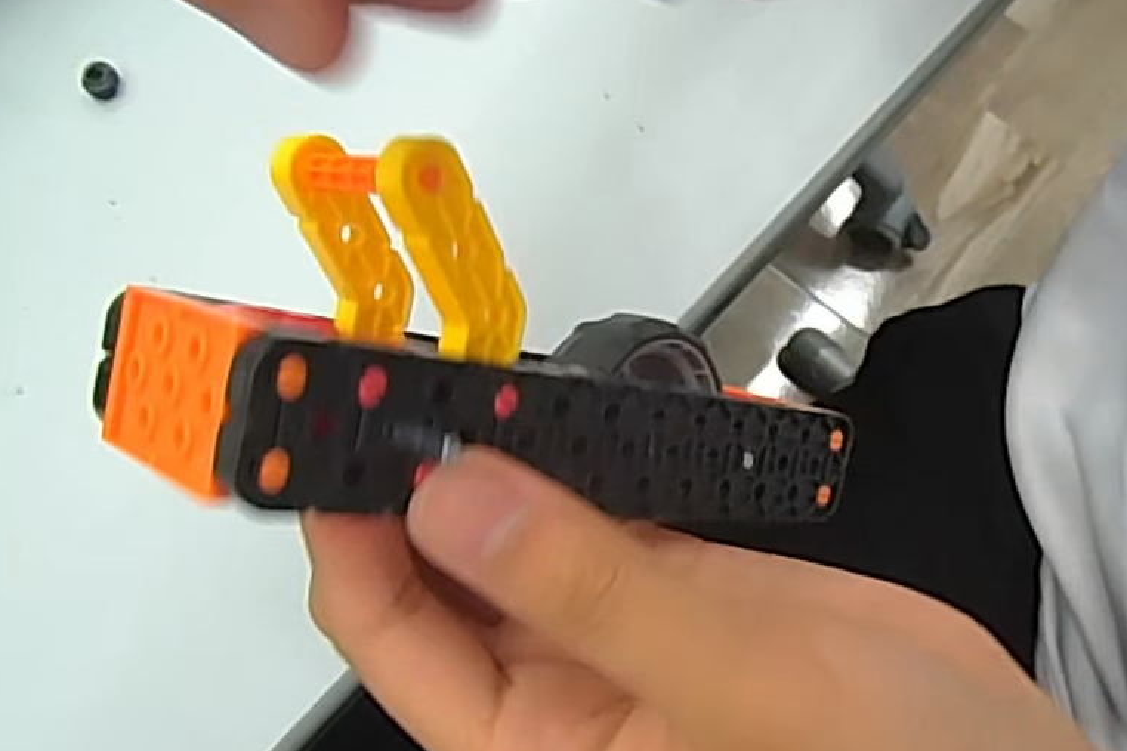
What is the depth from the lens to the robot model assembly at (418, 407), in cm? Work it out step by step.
Edge pixels: (94, 392), (849, 425)
Actual span across the line of sight ~ 14.3 cm
Span in the image = sqrt((849 - 94)**2 + (425 - 392)**2) = 756 px
Focal length ~ 1000 px
Distance from the camera = focal length * actual span / span in the image = 1000 * 14.3 / 756 = 18.9 cm
